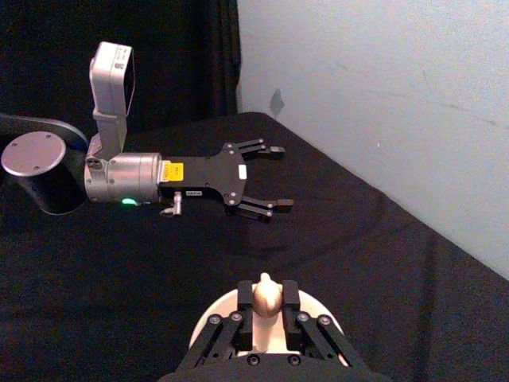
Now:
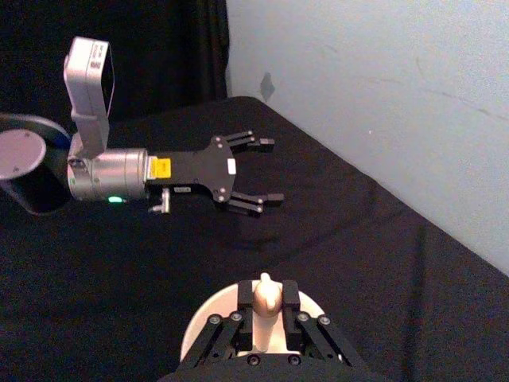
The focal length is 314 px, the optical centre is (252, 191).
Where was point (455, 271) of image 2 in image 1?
[466, 282]
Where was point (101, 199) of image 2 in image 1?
[115, 200]
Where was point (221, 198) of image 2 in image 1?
[231, 202]
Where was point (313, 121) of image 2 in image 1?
[322, 135]
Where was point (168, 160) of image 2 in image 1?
[181, 164]
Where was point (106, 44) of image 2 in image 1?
[129, 48]
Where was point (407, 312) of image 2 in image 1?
[417, 321]
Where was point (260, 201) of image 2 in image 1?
[270, 206]
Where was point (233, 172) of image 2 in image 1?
[244, 177]
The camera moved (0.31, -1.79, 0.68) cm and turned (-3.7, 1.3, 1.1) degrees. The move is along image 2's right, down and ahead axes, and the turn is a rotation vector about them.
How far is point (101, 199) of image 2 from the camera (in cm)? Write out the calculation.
Match in image 1: (115, 200)
Lens distortion: small
Without the rotation = (115, 200) rotated by (3.7, -1.3, -1.1) degrees = (106, 182)
Shift in y = 182 - 199 = -17 px
Pixels from centre = 182 - 191 = -9 px
Depth = (focal length * move down - pixels from centre * move ahead) / shift = (314 * (-1.79) - (-9) * 0.68) / (-17) = (-562.06 - (-6.12)) / (-17) = -555.94 / (-17) = 32.7 cm
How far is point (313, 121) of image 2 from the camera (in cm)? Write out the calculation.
Match in image 1: (322, 135)
Lens distortion: small
Without the rotation = (322, 135) rotated by (3.7, -1.3, -1.1) degrees = (314, 113)
Shift in y = 113 - 121 = -8 px, too small to triangulate
Depth by eye: about 64.7 cm
